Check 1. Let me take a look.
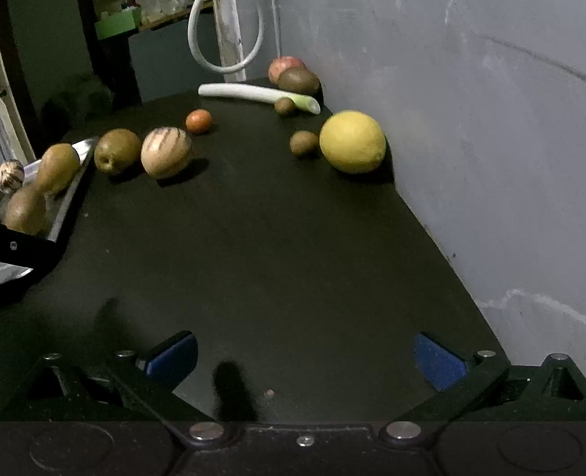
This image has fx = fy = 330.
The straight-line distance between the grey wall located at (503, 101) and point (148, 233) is 267 mm.
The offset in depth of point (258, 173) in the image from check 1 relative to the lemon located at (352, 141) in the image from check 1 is 53 mm.
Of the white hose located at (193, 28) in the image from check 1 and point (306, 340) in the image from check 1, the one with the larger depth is the white hose located at (193, 28) in the image from check 1.
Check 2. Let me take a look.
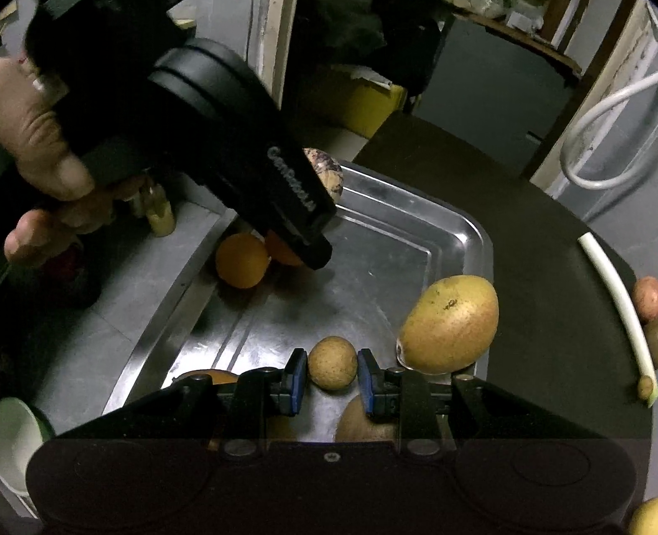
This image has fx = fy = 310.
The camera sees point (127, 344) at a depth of 846 mm.
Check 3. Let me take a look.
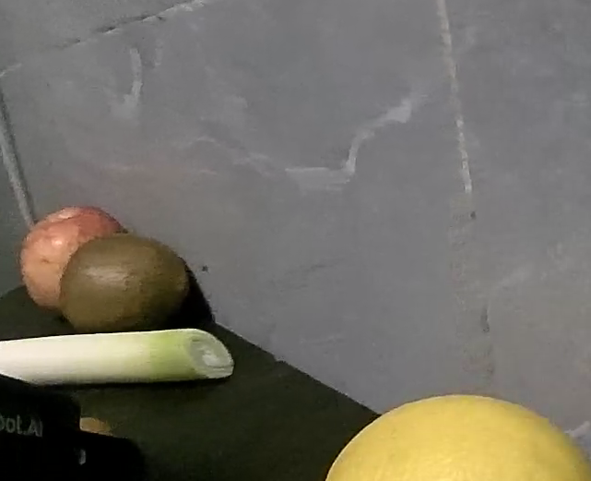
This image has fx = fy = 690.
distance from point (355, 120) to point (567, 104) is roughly 69 mm
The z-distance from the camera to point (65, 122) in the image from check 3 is 430 mm.
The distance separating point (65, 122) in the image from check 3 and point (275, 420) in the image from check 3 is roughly 275 mm.
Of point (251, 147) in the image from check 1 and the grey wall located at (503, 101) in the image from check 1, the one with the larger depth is point (251, 147) in the image from check 1.
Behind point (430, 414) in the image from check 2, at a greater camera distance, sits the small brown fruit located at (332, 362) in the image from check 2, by 72 mm.
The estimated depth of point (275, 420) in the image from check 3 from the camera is 243 mm.
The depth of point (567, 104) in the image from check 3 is 126 mm.
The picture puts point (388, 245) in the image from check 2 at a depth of 249 mm.
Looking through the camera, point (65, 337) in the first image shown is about 188 mm away.
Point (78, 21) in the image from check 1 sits 1423 mm from the camera.
